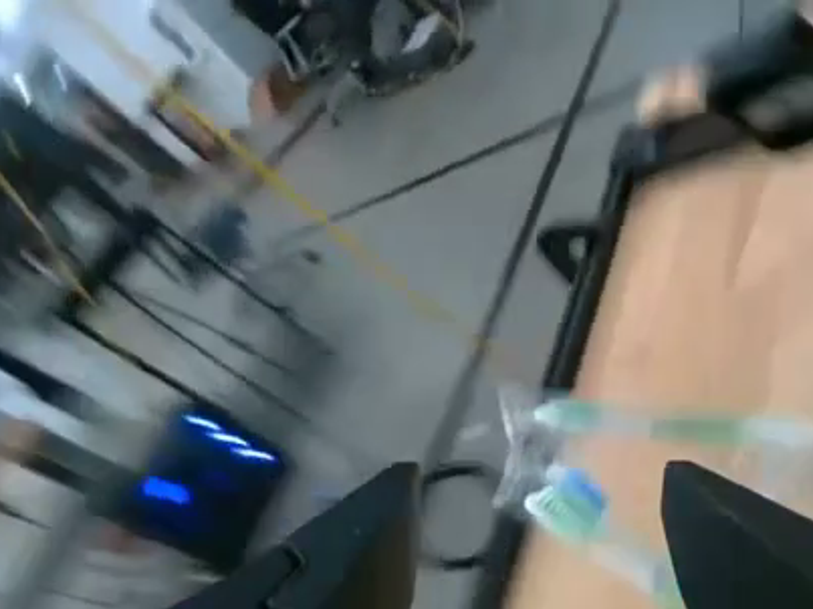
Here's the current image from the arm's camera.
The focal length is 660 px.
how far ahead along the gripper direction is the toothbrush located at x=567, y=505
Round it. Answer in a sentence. That'd be 13 cm.
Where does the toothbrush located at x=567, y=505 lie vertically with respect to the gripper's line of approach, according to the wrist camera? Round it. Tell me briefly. 9 cm down.
